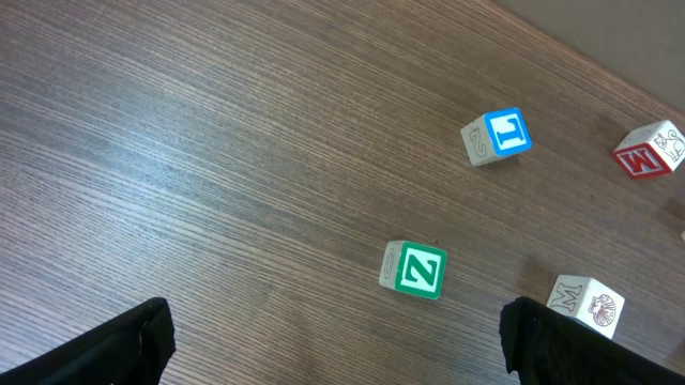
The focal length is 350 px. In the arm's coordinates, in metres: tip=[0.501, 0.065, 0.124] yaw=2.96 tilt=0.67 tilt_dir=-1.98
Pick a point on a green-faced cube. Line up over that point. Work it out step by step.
Green-faced cube: at (412, 268)
Where the gripper would land: (304, 284)
Offset right in the picture ≈ 0.062 m
Offset up in the picture ≈ 0.011 m
Picture right, in the arm's axes = (cos(yaw), sin(yaw)) = (cos(2.96), sin(2.96)) = (-0.984, 0.181)
Picture up, in the arm's axes = (-sin(yaw), cos(yaw)) = (-0.181, -0.984)
Move = offset right × picture right + offset up × picture up = 0.062 × (-0.984, 0.181) + 0.011 × (-0.181, -0.984) = (-0.063, 0.000) m
Goal = tip + move = (0.501, 0.065) + (-0.063, 0.000) = (0.438, 0.065) m
Distance to move = √((-0.063)² + 0.000²) = 0.063 m
Already lined up (within 0.02 m)? 0.063 ≥ 0.02, so no
